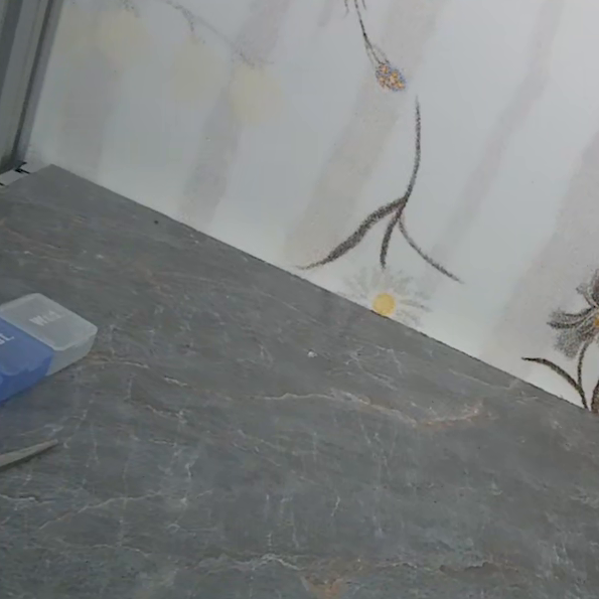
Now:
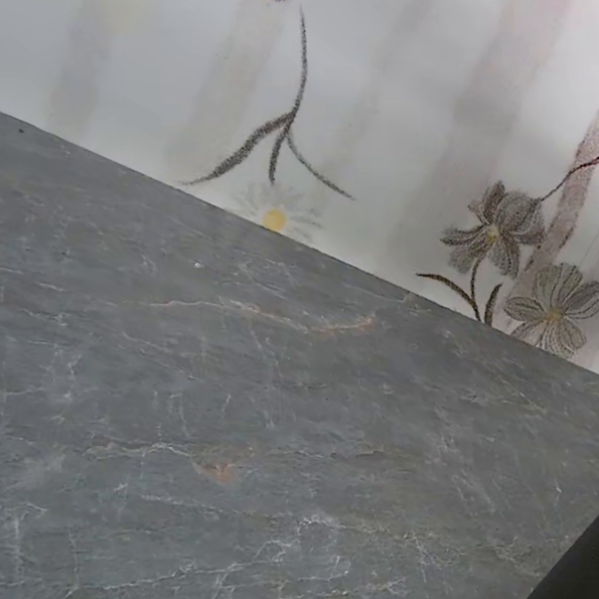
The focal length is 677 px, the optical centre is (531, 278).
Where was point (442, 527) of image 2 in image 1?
out of view
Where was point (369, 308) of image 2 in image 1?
[476, 397]
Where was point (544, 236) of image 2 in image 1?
out of view
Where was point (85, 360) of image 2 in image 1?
[201, 461]
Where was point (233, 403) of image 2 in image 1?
[341, 507]
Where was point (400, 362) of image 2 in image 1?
[507, 459]
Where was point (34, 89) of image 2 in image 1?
[169, 180]
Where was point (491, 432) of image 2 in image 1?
out of view
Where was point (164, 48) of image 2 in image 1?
[287, 139]
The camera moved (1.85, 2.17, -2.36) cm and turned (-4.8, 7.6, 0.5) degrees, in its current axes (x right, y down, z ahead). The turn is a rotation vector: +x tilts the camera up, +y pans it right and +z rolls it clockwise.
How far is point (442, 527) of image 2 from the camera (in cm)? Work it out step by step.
Match in image 1: out of view, so can't triangulate
Depth by eye ≈ 39.7 cm
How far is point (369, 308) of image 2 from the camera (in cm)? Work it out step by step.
Match in image 1: (476, 397)
Lens distortion: small, but non-square pixels can throw off triangulation
Depth by eye ≈ 55.2 cm
